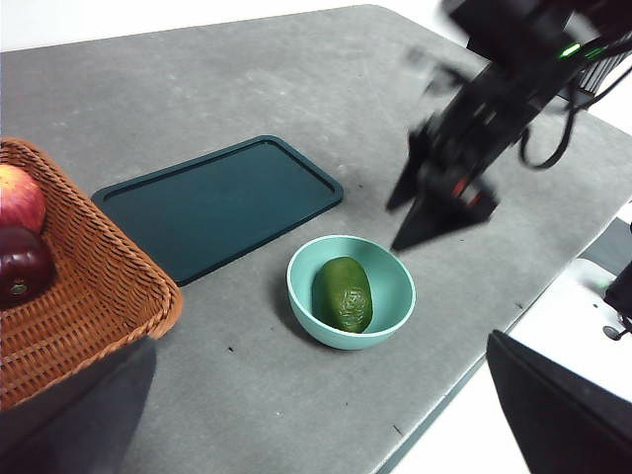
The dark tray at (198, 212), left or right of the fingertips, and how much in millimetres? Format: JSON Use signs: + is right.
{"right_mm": -144}
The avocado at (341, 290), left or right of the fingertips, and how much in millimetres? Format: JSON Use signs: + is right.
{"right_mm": 15}
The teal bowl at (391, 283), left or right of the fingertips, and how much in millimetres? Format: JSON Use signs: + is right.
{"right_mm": 67}
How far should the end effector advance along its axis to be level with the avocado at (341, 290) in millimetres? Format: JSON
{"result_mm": 269}
